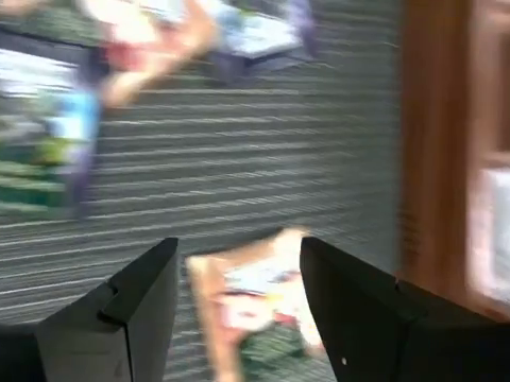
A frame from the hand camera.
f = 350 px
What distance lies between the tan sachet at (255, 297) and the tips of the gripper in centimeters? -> Approx. 8.6 cm.
